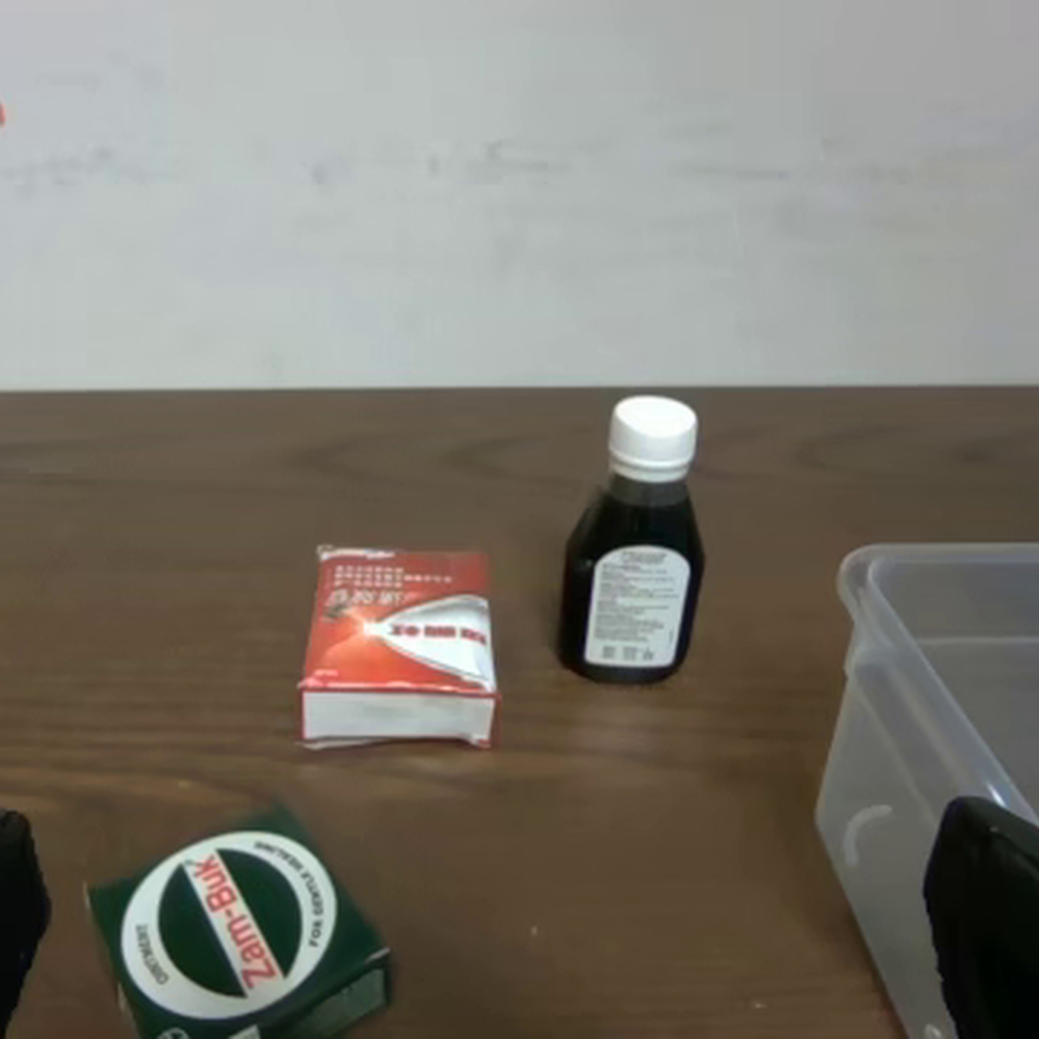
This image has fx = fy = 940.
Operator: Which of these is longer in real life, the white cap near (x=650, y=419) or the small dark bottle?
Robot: the small dark bottle
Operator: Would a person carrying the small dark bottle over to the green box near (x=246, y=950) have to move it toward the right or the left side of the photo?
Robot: left
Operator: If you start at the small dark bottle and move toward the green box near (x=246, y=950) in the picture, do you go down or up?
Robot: down
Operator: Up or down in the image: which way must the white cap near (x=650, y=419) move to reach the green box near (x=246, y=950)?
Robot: down
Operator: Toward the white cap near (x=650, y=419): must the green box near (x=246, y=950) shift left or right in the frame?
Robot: right
